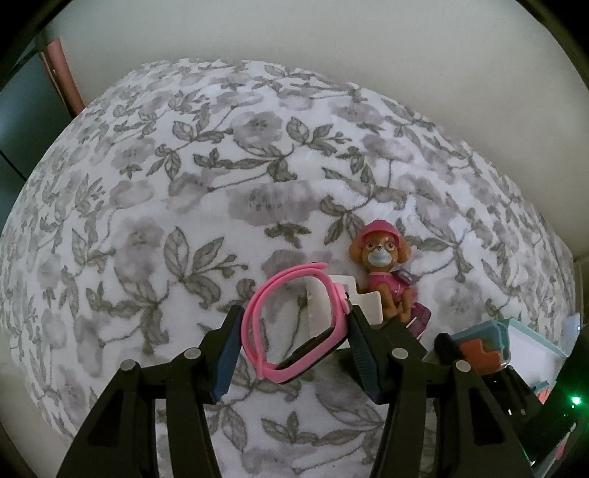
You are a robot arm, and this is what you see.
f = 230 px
Which of the pink watch seen at (295, 324) and the point at (249, 81) is at the greater distance from the camera? Answer: point at (249, 81)
Compare the depth of the point at (293, 409) and the point at (309, 158). Which is farther? Answer: point at (309, 158)
Estimate the camera's range to the point at (150, 228). Report lengths in centimeters. Answer: 18.1
How far off is the point at (381, 256) from whoever took this picture in centimeters? Answer: 15.4
From the camera's viewpoint, is the point at (330, 436) closer in than the point at (212, 392)? Answer: No
